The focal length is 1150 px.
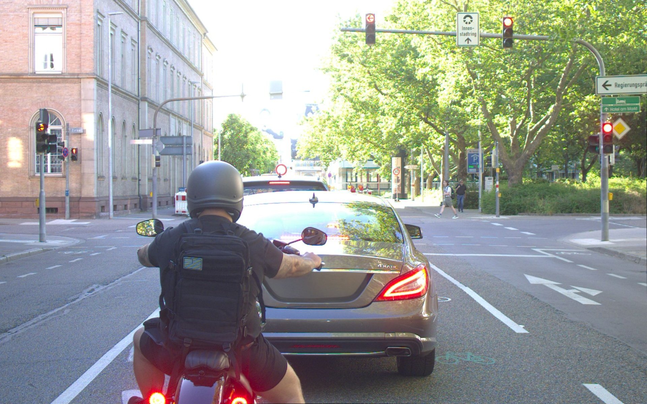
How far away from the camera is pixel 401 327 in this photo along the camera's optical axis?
25.9 ft

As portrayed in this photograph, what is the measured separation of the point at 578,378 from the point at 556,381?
0.22 meters

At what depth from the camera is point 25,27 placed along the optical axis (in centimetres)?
4828

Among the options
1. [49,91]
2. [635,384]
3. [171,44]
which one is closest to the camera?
[635,384]

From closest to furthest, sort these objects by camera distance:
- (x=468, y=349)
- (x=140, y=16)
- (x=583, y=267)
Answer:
(x=468, y=349) → (x=583, y=267) → (x=140, y=16)

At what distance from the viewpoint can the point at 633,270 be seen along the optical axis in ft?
70.1

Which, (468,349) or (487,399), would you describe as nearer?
(487,399)

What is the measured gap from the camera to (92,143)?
48291 millimetres

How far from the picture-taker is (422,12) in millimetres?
52402

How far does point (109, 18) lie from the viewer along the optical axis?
49.6 metres

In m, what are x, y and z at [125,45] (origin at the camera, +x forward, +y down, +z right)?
(53.83, -7.05, -9.15)

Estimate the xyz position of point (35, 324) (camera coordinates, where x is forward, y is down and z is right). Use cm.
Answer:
(1291, 140, -320)

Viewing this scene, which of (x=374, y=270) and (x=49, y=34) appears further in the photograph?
(x=49, y=34)

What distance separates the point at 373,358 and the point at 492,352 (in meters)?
2.72

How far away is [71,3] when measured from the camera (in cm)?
4828

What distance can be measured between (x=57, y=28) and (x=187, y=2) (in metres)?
26.4

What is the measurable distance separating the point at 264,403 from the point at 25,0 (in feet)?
150

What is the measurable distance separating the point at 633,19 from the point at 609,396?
43.8 metres

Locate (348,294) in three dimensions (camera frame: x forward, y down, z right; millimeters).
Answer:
(8006, 665, 192)

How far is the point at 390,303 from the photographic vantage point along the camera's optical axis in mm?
7980

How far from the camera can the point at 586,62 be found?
186 feet

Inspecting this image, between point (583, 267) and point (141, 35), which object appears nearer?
point (583, 267)

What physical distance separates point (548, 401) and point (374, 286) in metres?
1.50
